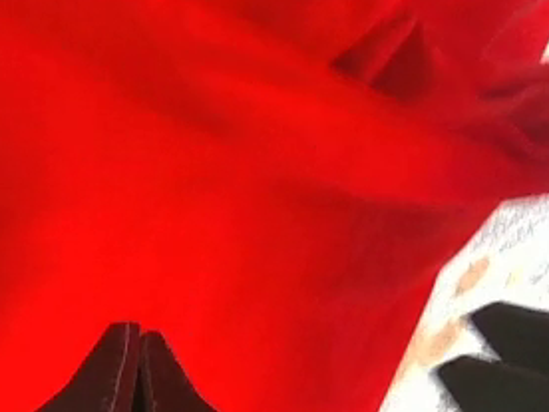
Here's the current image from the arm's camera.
At what distance from the camera does the point at (x=259, y=172) appear?

Around 7.9 in.

What's the distance from my viewpoint to the point at (x=416, y=40)?

Around 8.0 in.

Depth estimate for the point at (x=233, y=373), please.

Around 9.8 in.

Ranking the point at (x=335, y=98) and the point at (x=18, y=211) by distance from the camera, which comes out farther?

The point at (x=335, y=98).

What's the z-distance of the point at (x=176, y=132) from the camera?

Around 7.1 in.

I'm wondering how far the point at (x=233, y=373) is from the point at (x=416, y=40).

Around 4.5 in.

